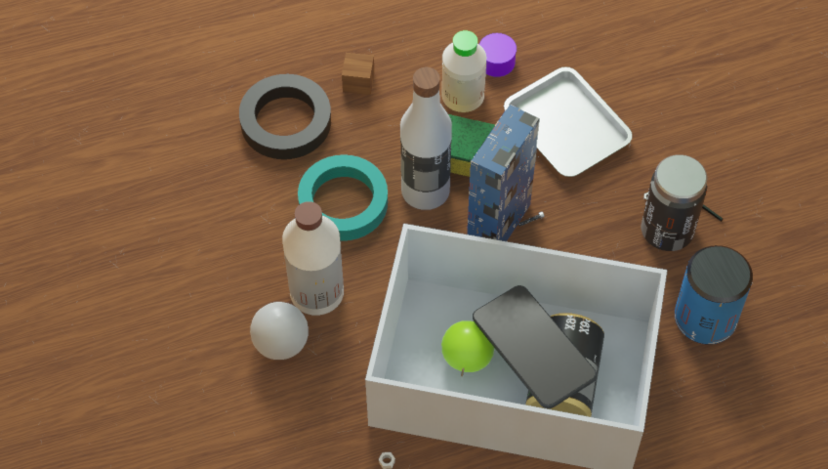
What is the depth value of the bottle at pixel (464, 73) in m? Round it. Digits only.
2.0

How far back from the lens is the phone at pixel (534, 347) in m? Round it. Digits only.
1.8

Say which is more distant from the camera: the spot at (94, 33) or the spot at (296, 242).
spot at (94, 33)

